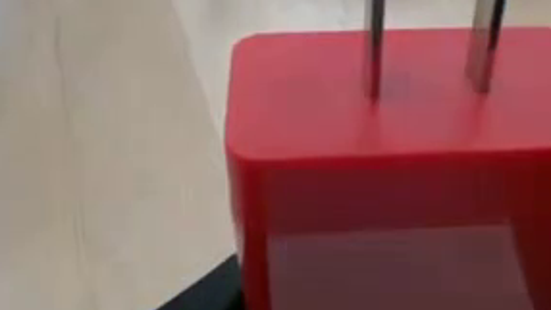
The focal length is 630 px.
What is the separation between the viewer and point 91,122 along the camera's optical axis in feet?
0.73

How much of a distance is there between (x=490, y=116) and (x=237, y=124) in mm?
28

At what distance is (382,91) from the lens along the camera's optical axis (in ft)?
0.24

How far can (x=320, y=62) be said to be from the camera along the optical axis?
77mm

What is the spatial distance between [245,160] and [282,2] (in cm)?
17.1

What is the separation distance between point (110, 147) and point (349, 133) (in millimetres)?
156

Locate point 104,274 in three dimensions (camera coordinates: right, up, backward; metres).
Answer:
(-0.047, -0.034, -0.182)

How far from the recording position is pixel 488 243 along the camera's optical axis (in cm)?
7.2

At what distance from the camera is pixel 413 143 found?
0.07m

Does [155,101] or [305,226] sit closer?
[305,226]

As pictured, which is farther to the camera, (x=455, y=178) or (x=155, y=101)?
(x=155, y=101)

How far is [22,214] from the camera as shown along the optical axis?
0.21 meters

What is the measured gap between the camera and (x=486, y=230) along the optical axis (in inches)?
2.79

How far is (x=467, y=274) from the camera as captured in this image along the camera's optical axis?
75 mm

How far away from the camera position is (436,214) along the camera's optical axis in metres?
0.07

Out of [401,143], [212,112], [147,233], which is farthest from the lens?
[212,112]

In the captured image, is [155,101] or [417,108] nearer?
[417,108]

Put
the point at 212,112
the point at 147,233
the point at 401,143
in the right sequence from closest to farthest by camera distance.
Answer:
the point at 401,143 → the point at 147,233 → the point at 212,112

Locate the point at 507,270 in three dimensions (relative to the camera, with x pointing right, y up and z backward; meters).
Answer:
(0.029, -0.014, -0.075)

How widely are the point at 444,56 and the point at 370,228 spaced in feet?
0.08

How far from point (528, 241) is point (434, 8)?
146 mm

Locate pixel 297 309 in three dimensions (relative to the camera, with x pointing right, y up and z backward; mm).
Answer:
(3, -20, -79)

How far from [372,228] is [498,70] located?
25 mm
